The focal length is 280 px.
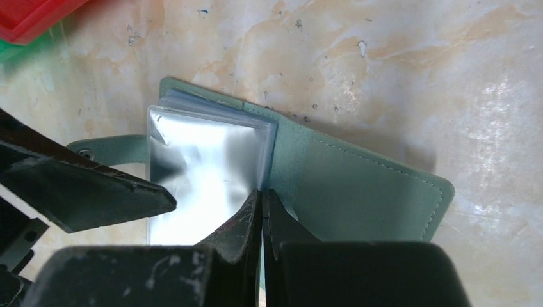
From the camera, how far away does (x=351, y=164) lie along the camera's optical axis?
0.125 m

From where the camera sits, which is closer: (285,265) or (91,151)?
(285,265)

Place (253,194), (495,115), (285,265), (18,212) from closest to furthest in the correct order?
(285,265) < (495,115) < (253,194) < (18,212)

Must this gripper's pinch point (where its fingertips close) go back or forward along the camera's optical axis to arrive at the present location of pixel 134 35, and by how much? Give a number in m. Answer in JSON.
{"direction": "forward", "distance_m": 0.020}

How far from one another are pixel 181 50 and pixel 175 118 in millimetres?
42

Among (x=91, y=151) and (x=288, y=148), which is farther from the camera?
(x=91, y=151)

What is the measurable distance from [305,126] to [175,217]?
10.1cm

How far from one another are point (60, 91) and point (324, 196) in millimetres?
225

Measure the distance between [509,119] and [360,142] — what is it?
5.4 cm

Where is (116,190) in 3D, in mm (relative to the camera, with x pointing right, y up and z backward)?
(-73, -17, -130)

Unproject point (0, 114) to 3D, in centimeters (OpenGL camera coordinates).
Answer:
(-12.7, 1.9, -12.8)

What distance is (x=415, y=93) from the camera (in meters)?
0.111

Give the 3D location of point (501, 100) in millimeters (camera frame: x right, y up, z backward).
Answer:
(83, 20, -99)

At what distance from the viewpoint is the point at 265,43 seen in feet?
0.438

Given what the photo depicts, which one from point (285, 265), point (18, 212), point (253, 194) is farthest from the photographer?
point (18, 212)

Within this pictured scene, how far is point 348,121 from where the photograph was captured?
125 millimetres

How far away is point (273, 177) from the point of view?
0.489 ft

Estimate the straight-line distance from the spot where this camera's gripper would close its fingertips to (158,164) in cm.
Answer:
6.4

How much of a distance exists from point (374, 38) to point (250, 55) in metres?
0.059

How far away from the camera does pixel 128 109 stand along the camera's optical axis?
19.0cm

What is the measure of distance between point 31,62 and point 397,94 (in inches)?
11.13

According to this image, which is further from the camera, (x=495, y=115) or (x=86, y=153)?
(x=86, y=153)

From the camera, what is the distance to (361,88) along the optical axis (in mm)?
119

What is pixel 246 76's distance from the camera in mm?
143

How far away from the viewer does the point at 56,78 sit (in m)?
0.218

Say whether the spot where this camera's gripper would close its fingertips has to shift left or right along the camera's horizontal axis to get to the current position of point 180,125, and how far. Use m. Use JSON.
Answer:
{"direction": "left", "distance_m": 0.044}

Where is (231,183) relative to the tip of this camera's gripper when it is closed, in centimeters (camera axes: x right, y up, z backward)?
(-1.8, 0.5, -0.2)
